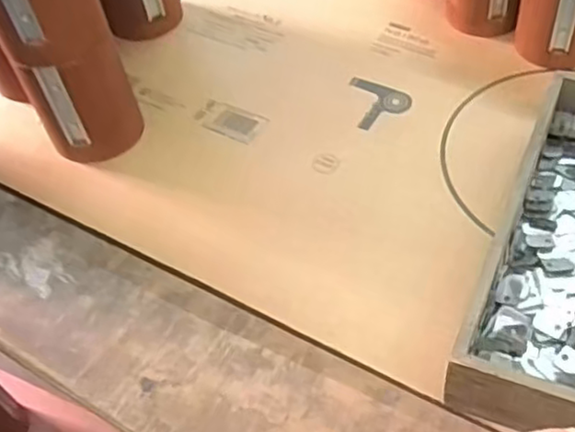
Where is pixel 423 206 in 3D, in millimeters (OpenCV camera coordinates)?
(109, -7, 531)

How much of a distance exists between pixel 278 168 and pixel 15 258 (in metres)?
0.22

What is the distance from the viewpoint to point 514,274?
45.0cm

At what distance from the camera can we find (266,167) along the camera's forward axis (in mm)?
583

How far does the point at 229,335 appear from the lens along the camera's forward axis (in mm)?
498

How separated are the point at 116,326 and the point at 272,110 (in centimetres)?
24.0

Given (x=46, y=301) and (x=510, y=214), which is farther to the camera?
(x=46, y=301)

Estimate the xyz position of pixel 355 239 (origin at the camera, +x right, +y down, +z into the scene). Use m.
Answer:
(0.054, 0.019, 0.528)

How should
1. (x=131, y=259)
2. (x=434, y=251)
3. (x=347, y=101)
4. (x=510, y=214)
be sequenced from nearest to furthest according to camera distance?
(x=510, y=214)
(x=434, y=251)
(x=131, y=259)
(x=347, y=101)

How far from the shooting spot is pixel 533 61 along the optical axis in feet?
2.07

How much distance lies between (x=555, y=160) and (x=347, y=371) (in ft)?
0.79

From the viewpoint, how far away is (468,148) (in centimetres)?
57.4

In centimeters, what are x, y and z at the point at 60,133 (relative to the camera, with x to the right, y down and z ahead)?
(-18.6, -6.8, 58.6)

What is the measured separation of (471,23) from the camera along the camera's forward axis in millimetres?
659

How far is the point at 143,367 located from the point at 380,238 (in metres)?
0.20

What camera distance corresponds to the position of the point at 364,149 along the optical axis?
1.916 feet

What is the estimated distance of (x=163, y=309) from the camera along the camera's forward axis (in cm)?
52.1

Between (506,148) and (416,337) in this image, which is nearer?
(416,337)

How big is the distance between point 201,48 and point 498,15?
0.29m

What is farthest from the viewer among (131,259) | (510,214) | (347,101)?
(347,101)

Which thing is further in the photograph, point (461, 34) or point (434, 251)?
point (461, 34)

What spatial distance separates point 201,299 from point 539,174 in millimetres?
281

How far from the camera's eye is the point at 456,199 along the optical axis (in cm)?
53.4
